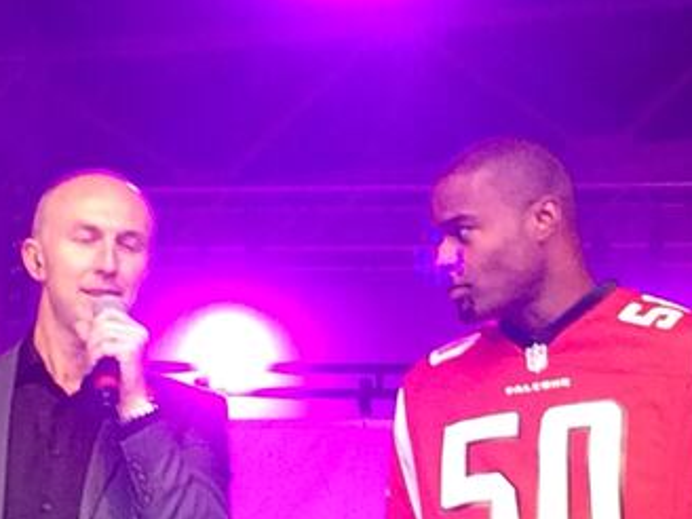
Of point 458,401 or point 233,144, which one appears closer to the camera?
point 458,401

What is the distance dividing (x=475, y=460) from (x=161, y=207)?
720cm

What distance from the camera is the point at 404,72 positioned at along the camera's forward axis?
9733 mm

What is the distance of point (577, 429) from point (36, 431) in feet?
2.78

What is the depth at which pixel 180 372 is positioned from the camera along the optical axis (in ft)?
25.0

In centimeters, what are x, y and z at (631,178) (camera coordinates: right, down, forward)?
(154, -44, 1041)

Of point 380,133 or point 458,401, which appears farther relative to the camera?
point 380,133

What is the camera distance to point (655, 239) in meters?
9.63

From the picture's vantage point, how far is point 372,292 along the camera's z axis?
10.8 metres

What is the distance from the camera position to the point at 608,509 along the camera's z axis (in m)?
2.72

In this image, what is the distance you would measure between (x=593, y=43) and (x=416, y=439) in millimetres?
7140

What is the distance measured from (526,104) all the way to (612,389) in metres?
6.92

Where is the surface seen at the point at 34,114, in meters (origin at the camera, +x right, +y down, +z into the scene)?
(-1.51, -0.70, 9.36)

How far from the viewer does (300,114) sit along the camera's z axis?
995 centimetres

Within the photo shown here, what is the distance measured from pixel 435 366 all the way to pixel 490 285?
20 centimetres

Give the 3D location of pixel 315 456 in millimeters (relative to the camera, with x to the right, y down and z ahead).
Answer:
(-114, 733, 7155)

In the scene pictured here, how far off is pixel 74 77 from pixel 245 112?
3.19 ft

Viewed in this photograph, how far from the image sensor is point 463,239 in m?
2.95

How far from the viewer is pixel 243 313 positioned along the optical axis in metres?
10.2

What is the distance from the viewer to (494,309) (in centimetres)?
292

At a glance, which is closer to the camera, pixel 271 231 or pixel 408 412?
pixel 408 412
